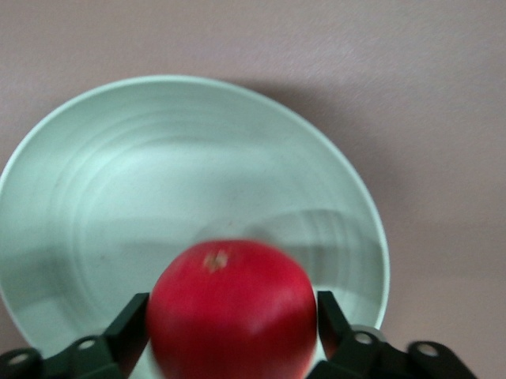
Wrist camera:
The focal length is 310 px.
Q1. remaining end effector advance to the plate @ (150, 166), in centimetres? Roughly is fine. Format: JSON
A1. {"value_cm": 2}

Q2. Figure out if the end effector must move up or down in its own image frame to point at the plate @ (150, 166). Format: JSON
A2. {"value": "up"}

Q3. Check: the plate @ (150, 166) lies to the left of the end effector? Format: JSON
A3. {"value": true}

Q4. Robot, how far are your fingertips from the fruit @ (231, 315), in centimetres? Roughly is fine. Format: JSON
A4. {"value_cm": 6}

